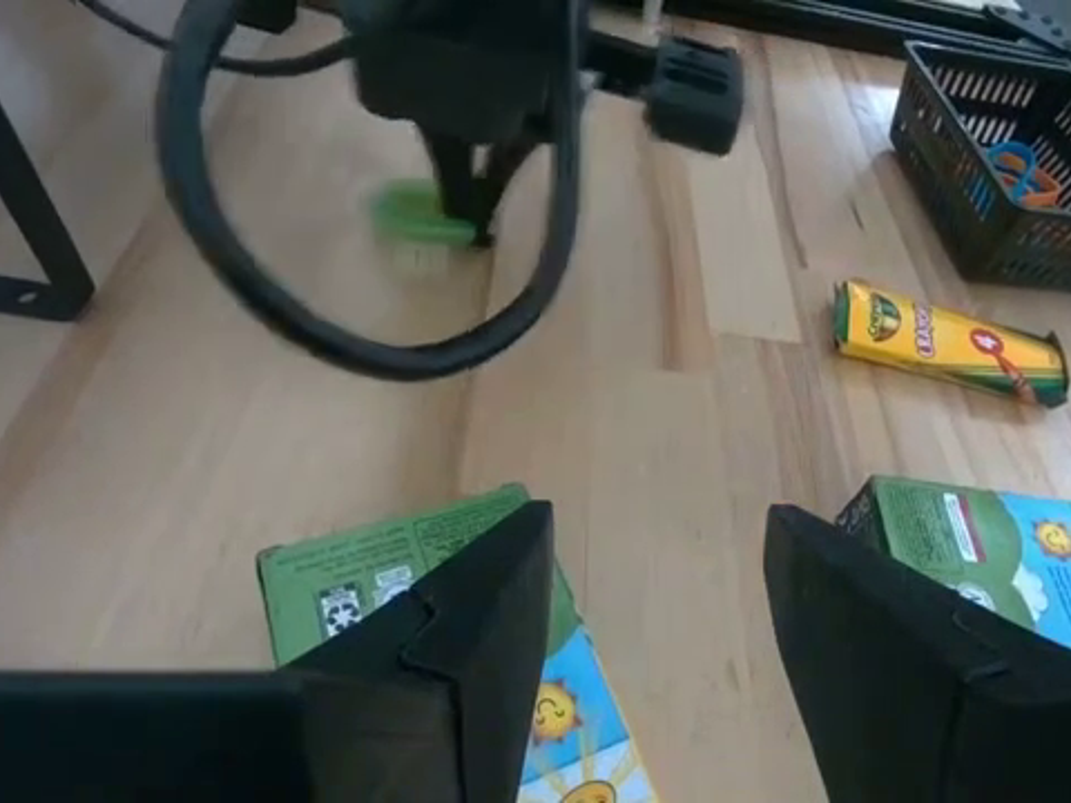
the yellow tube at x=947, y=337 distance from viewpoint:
0.31 meters
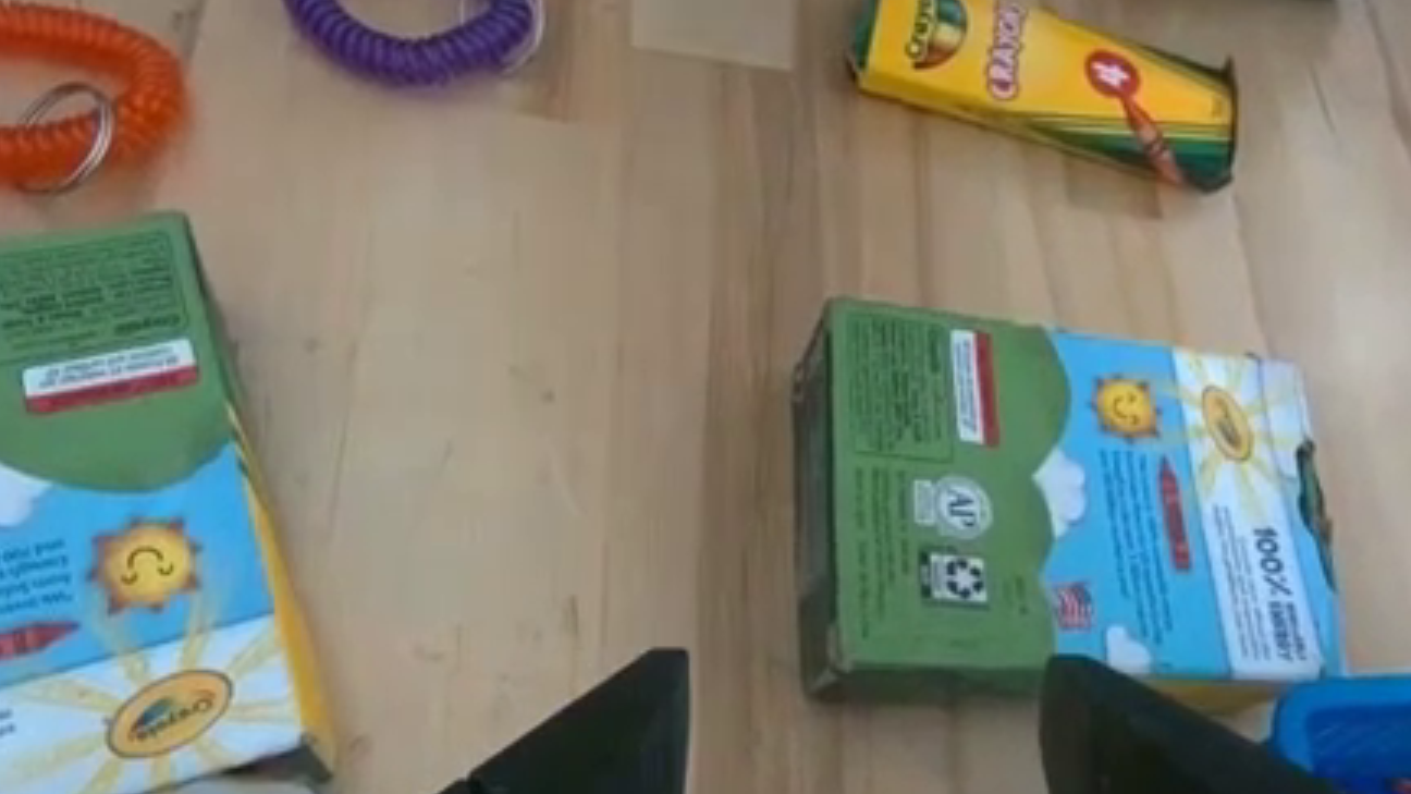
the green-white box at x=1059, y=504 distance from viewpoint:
0.20 meters
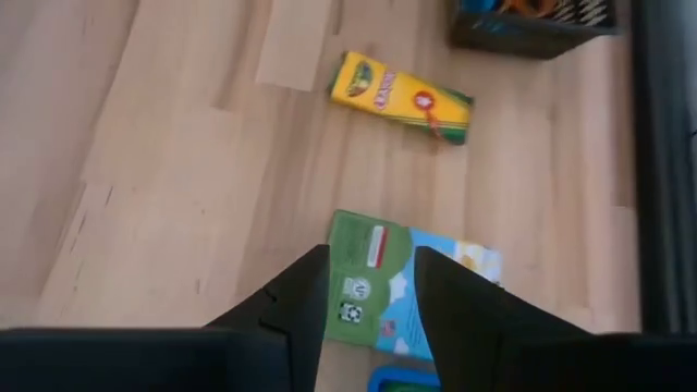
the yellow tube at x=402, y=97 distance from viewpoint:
0.24 meters
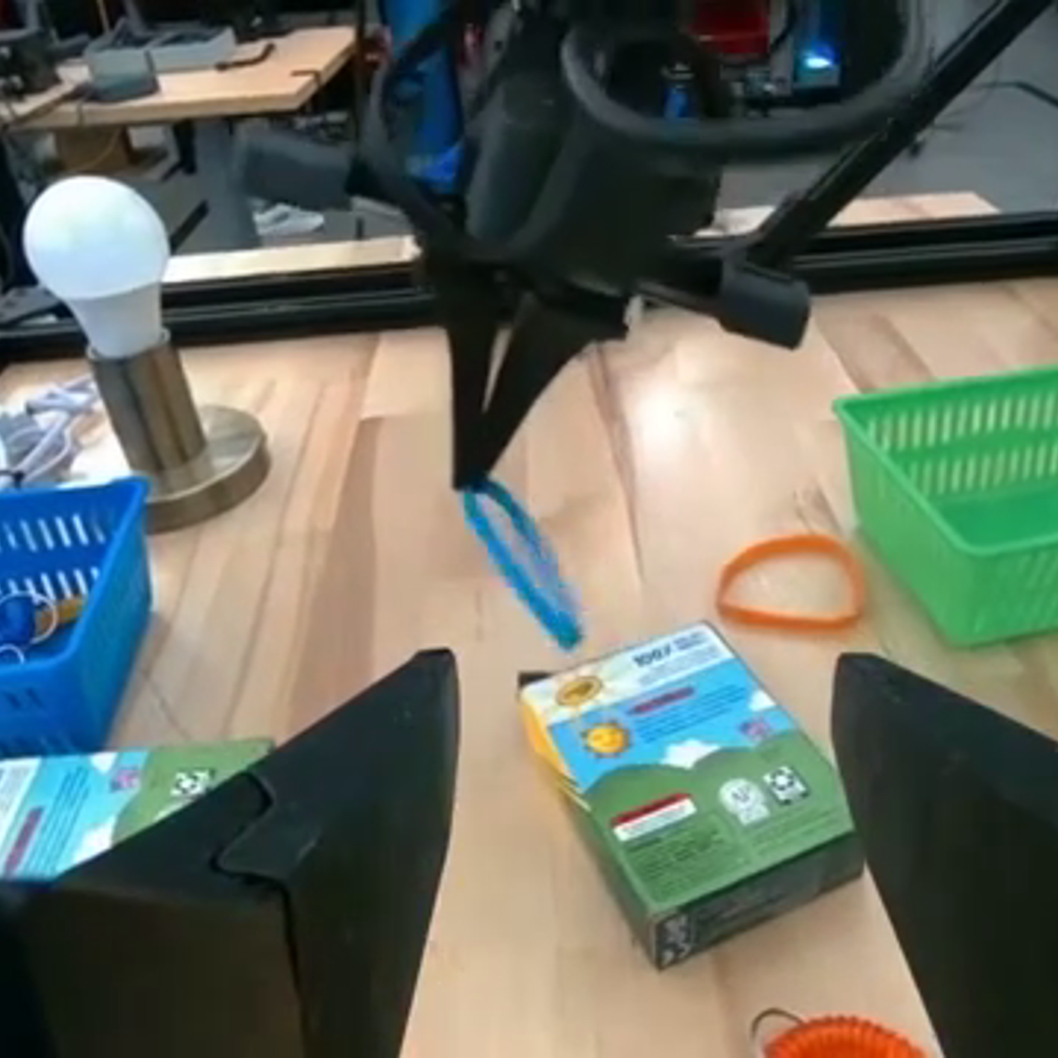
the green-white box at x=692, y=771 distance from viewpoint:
0.28 meters
